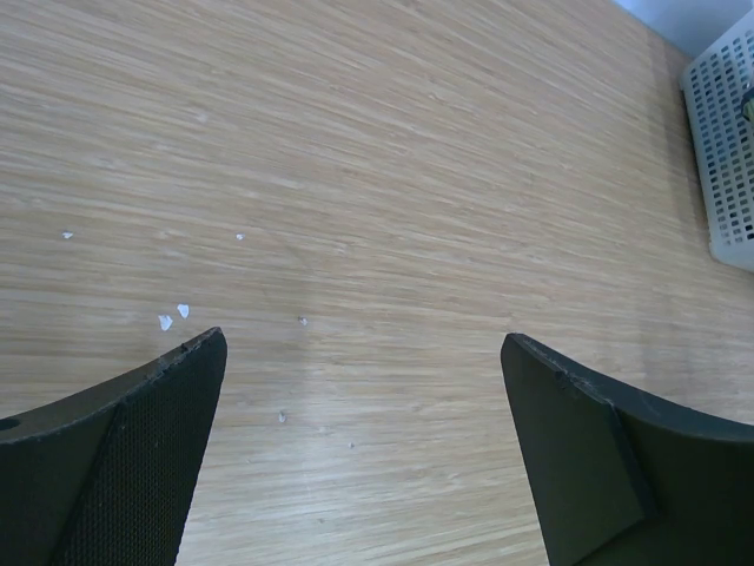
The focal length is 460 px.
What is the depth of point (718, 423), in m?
0.076
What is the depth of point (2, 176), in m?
0.206
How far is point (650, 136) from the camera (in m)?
0.554
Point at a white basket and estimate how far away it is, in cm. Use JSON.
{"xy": [713, 83], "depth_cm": 58.2}
